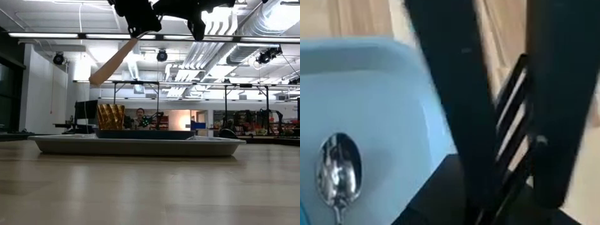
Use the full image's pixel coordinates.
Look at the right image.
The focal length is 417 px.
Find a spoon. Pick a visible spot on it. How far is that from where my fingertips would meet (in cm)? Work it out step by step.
Where the fingertips would meet: at (472, 175), depth ≈ 11.0 cm
Spoon: at (336, 174), depth ≈ 29.7 cm
Ahead = object depth − fingertip depth = 29.7 − 11.0 = 18.7 cm
Right of the fingertips ≈ -7.9 cm
Down from the fingertips ≈ 3.2 cm
Straight-line distance = √(ahead² + right² + down²) = √(18.7² + (-7.9)² + 3.2²) = 20.6 cm
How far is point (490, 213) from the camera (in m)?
0.081
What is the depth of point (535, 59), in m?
0.066
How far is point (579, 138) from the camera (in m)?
0.068
